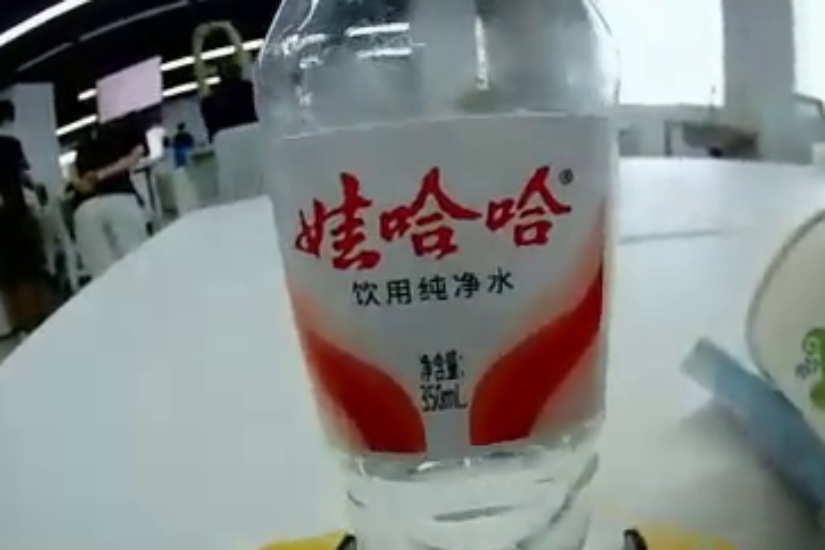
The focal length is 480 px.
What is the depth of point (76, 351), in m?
0.266
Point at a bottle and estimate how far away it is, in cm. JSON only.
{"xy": [439, 67], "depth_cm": 4.8}
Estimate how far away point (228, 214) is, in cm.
69.5
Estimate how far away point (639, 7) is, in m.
3.040
